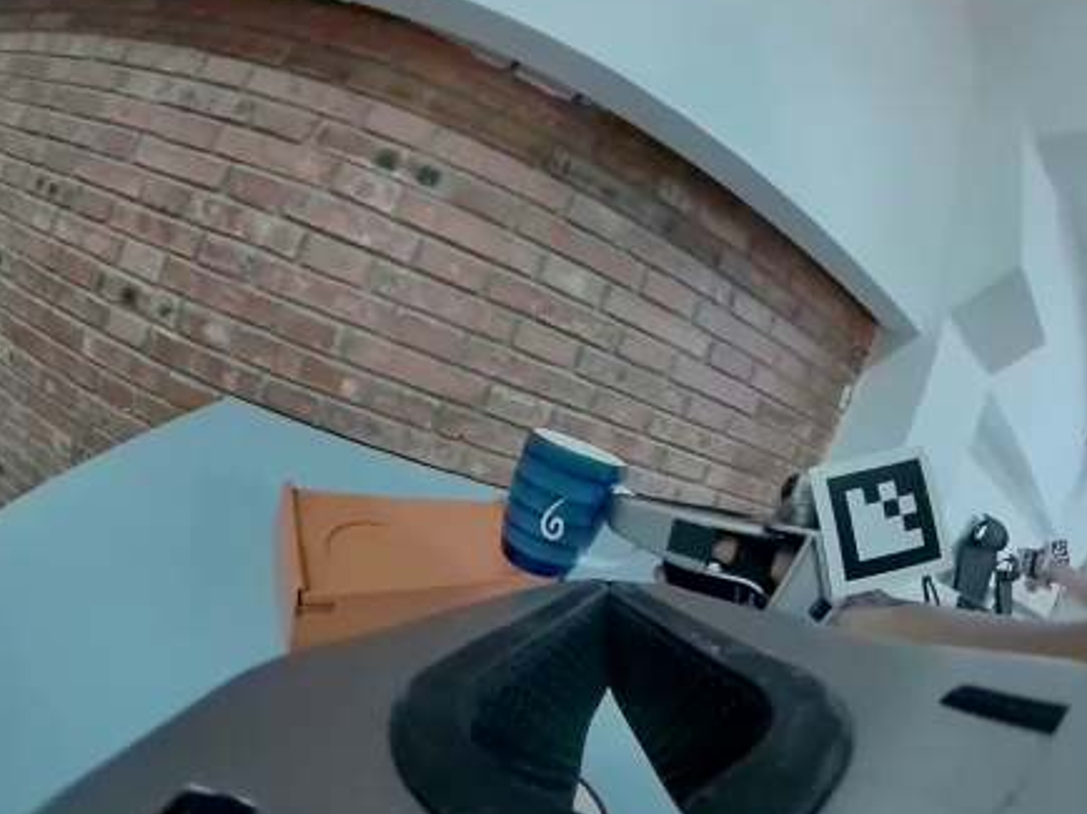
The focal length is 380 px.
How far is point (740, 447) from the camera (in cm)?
79.9
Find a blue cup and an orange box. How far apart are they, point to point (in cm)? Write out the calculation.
Blue cup: at (567, 479), depth ≈ 23.5 cm
Orange box: at (366, 564), depth ≈ 23.7 cm
Gap across the image ≈ 16.2 cm
Depth gap = 23.7 - 23.5 = 0.2 cm
Total distance = √(gap across the image² + depth gap²) = √(16.2² + 0.2²) = 16.2 cm
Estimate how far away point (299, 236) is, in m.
0.466
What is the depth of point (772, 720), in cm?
4.4
